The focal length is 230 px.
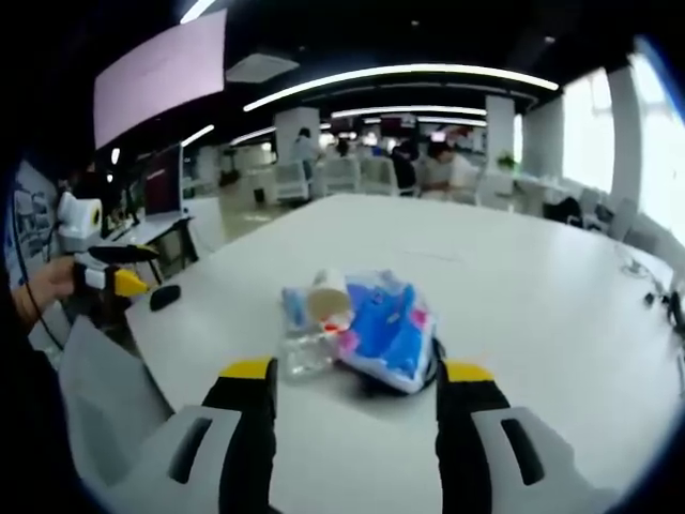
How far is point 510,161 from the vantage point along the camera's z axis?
260.8cm

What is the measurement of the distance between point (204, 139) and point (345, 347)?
6.585 m

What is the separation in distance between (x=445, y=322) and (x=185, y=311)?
51.7cm

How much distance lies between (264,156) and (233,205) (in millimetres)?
1625

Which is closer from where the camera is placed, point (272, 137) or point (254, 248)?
point (254, 248)

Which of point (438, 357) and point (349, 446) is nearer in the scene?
point (349, 446)

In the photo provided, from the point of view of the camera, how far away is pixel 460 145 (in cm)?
462.9

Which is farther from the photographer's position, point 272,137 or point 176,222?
point 272,137

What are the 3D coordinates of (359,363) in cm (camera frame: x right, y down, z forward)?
(0.6, 10.9, 22.4)

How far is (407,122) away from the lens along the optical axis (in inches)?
113.23

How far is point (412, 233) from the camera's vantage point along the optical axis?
2.194 ft

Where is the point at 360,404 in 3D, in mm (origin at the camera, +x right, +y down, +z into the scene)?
(8, 169, 229)

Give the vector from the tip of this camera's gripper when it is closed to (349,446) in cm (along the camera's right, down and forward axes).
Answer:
(-1.5, 14.0, 5.3)

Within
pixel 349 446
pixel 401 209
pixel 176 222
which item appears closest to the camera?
pixel 349 446

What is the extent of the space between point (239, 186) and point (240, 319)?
227.59 inches

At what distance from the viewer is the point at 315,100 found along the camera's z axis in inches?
186.22

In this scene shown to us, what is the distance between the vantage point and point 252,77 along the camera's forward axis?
7.906 feet

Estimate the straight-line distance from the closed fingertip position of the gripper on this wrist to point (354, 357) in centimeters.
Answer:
11.2

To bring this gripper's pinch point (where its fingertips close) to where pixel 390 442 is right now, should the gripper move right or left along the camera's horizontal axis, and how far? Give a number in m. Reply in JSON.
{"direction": "right", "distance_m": 0.028}

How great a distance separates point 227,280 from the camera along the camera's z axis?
0.494 metres

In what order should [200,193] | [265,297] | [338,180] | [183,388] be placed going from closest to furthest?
1. [183,388]
2. [265,297]
3. [338,180]
4. [200,193]

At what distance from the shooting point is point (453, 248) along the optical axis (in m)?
0.568

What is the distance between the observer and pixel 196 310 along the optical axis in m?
0.392

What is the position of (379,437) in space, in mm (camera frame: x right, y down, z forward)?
(28, 190, 188)

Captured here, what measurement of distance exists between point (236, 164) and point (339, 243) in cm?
591.1

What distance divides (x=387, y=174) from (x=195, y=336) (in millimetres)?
2262

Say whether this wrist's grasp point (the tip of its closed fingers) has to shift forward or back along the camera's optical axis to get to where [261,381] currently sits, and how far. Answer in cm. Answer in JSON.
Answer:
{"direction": "back", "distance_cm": 5.4}
